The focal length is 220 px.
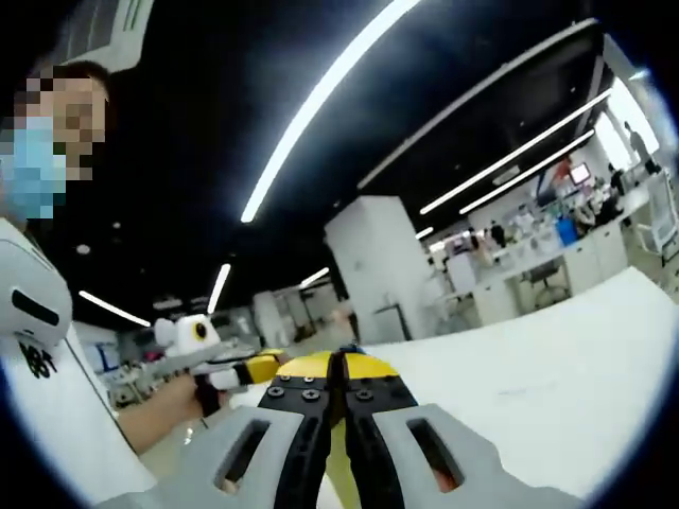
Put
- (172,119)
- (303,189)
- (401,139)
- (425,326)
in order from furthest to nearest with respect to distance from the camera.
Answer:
(303,189) → (425,326) → (401,139) → (172,119)

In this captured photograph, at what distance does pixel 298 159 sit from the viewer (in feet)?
8.468

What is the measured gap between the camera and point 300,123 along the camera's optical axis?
61.92 inches

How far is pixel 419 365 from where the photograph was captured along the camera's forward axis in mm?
993

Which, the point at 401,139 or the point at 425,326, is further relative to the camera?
the point at 425,326

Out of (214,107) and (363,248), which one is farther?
(363,248)

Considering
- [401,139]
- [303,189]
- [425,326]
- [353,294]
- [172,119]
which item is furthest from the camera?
[353,294]

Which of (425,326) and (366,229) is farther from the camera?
(366,229)

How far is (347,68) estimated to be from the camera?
114.7 centimetres

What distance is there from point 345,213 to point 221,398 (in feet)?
11.793

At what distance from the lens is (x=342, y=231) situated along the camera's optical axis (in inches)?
149.48

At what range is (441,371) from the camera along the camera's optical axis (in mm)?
810

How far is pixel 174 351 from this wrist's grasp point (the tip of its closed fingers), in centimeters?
25.0

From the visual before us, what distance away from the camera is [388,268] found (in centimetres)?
310.2

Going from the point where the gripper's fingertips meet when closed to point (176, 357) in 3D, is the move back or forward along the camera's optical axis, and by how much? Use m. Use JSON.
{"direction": "forward", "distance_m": 0.086}

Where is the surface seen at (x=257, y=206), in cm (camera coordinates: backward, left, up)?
(-253.6, 93.7, 57.5)

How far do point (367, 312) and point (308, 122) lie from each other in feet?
9.292

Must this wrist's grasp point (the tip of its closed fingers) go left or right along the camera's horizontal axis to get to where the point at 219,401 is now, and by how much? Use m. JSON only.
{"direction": "left", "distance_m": 0.169}

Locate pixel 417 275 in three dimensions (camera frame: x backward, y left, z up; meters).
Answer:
(-3.326, -1.259, -0.321)

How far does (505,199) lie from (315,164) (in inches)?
273.82

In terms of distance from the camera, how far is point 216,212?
3.096 meters

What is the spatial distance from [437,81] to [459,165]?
2308 millimetres

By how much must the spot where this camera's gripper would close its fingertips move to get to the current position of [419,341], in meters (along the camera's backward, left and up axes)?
(-1.248, -0.555, -0.539)

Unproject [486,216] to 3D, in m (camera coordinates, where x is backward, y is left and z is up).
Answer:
(-6.562, -5.267, 1.319)

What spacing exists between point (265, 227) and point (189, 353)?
12.771 feet

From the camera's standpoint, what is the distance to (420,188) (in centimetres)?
417.2

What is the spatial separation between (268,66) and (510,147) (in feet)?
15.523
